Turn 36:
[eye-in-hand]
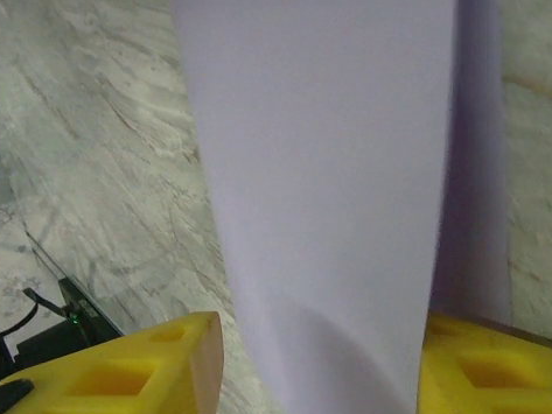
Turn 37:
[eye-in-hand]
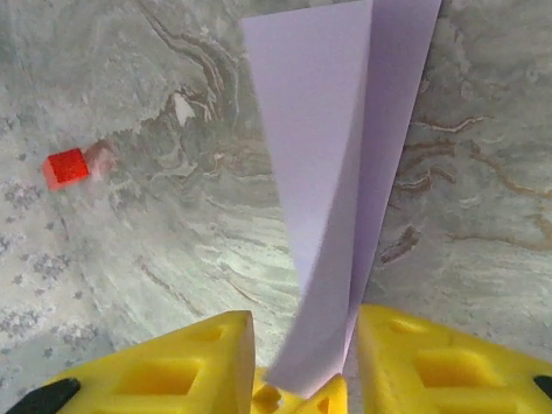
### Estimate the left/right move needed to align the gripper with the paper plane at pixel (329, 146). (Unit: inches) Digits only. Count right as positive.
0.4

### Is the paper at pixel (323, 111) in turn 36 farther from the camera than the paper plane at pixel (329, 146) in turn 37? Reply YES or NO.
NO

